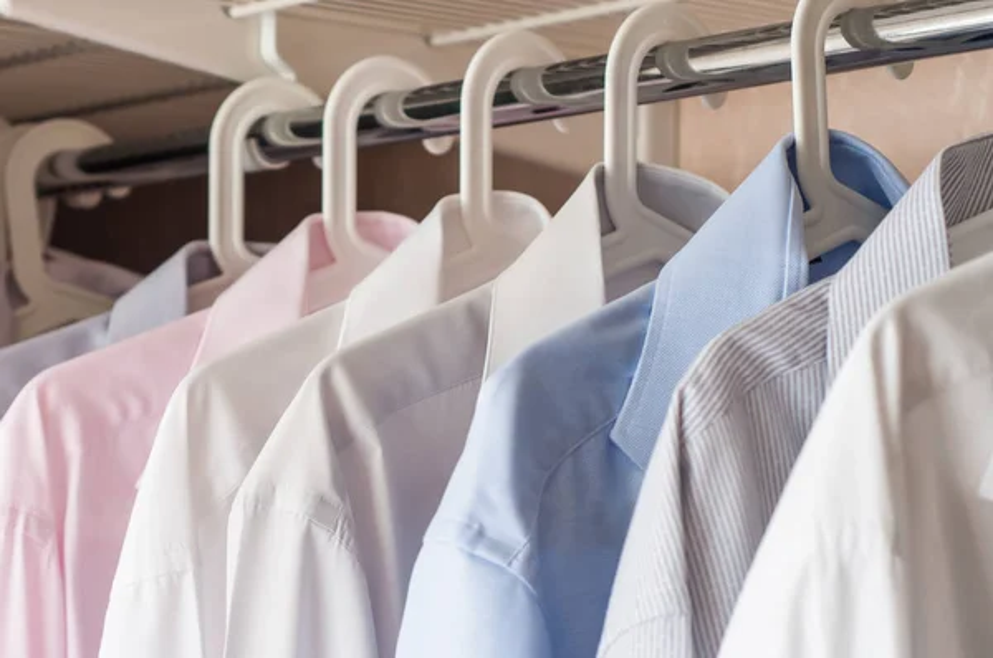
- length of the hanger hook at pixel (348, 139) (m): 0.087
- farther object (the shirt collar at pixel (735, 275) | the hanger hook at pixel (348, 139)): hanger hook
- the white plastic hanger at pixel (234, 174) depth value (m): 0.957
